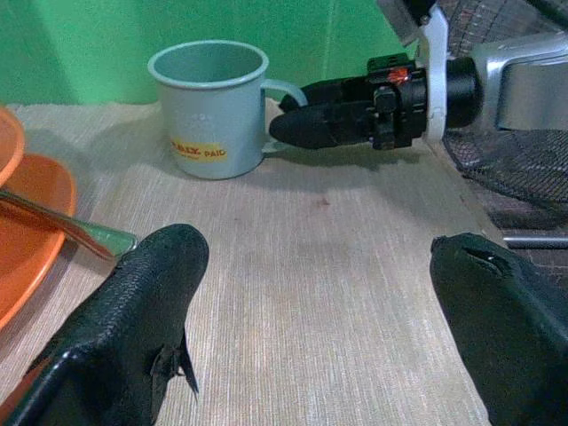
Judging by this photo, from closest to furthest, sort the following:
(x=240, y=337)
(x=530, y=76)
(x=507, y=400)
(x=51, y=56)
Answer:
(x=507, y=400)
(x=240, y=337)
(x=530, y=76)
(x=51, y=56)

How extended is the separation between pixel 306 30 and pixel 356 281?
0.758 feet

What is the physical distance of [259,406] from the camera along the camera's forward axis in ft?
0.531

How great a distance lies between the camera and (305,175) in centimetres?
28.2

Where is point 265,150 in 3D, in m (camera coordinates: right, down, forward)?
(-0.017, -0.049, 0.288)

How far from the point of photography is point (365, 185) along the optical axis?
0.273 m

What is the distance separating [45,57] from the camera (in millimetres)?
327

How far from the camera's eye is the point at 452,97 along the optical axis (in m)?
0.226

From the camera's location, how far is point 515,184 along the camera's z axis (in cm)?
69.0

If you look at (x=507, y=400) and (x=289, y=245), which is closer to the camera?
(x=507, y=400)

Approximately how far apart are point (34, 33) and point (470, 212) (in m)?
0.388

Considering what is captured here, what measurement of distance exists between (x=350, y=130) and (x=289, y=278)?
0.105 m

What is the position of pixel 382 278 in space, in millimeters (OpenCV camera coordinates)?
(56, 39, 212)

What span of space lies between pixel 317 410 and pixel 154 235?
0.396ft

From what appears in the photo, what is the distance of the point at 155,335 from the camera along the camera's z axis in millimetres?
70

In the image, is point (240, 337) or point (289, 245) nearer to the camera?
point (240, 337)

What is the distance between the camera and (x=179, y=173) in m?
0.282

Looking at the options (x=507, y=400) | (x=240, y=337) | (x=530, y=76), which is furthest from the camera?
(x=530, y=76)

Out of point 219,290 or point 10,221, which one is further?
point 10,221

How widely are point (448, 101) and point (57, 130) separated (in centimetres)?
32.8

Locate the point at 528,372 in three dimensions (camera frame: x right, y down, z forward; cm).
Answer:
(4.3, 2.8, 6.3)

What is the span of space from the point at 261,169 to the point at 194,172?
2.02 inches

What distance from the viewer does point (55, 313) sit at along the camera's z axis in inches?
7.59
